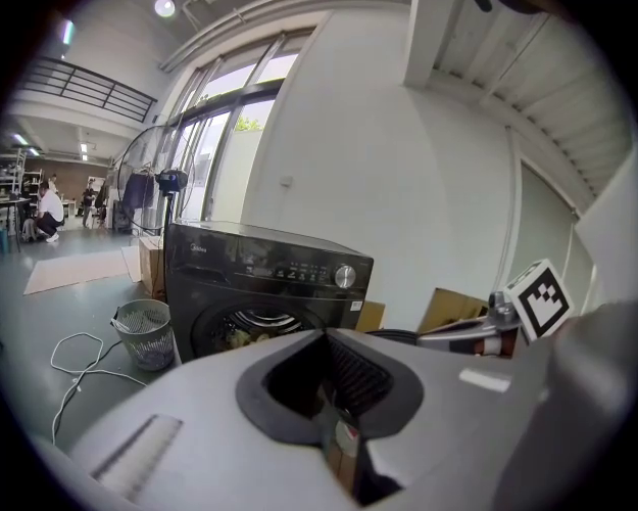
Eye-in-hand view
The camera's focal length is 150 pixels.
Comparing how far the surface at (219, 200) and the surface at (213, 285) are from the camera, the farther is the surface at (219, 200).
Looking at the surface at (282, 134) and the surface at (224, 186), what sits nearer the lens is the surface at (282, 134).
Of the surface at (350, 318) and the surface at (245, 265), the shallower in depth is the surface at (245, 265).
